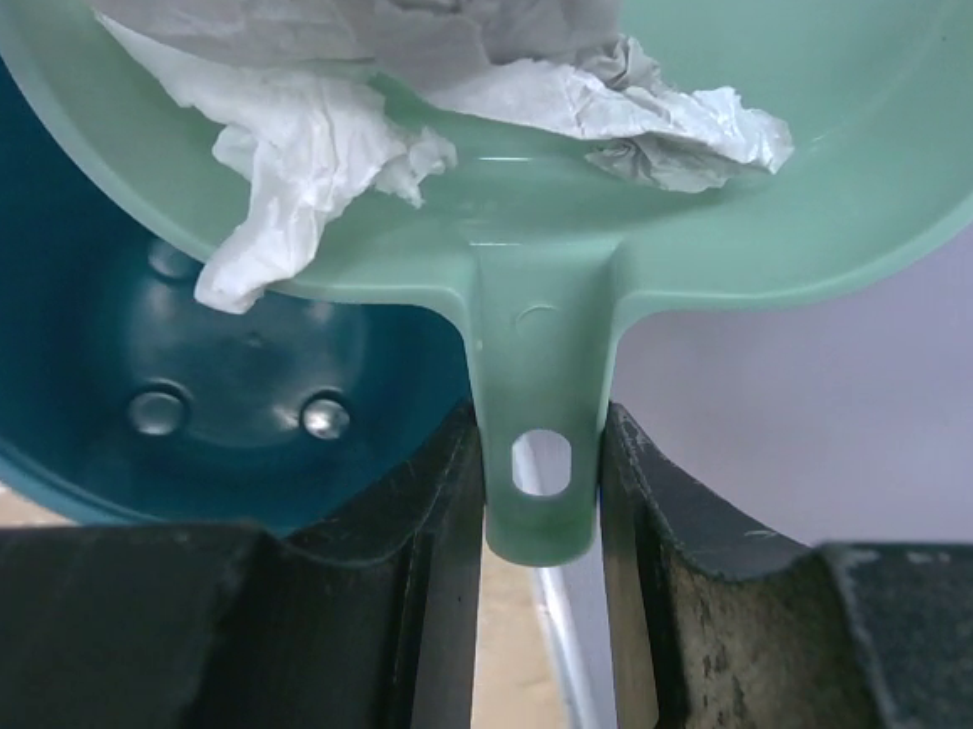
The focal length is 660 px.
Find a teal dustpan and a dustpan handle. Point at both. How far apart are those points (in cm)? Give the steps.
Teal dustpan: pixel (908, 47), depth ≈ 11.4 cm
Dustpan handle: pixel (538, 335), depth ≈ 11.5 cm
Gap across the image ≈ 8.1 cm
Depth gap = 11.5 - 11.4 = 0.1 cm
Straight-line distance = √(gap across the image² + depth gap²) = √(8.1² + 0.1²) = 8.1 cm
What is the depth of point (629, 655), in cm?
9.3
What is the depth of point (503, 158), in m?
0.125
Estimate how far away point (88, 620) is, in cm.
3.2
